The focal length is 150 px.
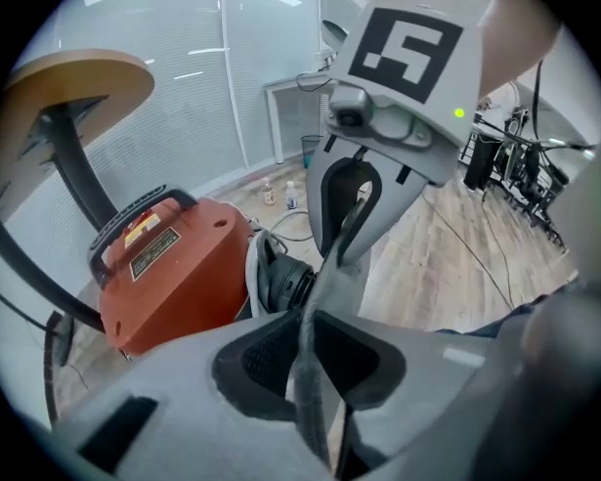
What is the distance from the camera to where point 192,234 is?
11.8 centimetres

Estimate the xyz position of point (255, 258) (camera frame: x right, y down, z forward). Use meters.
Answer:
(-0.041, 0.017, 0.131)

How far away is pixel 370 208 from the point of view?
0.11 metres

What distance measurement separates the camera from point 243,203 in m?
0.95

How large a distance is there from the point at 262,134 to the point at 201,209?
4.629 feet

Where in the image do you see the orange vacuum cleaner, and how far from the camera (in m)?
[172,277], 0.084 m

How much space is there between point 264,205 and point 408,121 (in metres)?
0.91

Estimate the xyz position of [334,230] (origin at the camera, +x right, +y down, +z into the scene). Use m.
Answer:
(0.033, -0.010, 0.140)

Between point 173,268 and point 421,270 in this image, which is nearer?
point 173,268

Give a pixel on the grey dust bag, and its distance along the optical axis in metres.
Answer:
[335,275], 0.130 metres

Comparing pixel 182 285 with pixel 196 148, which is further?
pixel 196 148

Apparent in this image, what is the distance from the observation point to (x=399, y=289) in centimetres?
50.4

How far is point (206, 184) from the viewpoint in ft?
3.48

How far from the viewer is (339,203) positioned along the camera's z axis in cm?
14.5

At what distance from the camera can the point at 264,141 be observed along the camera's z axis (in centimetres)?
122.0

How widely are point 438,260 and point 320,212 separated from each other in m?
0.81

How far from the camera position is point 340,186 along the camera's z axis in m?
0.14

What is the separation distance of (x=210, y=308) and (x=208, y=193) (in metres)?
1.29
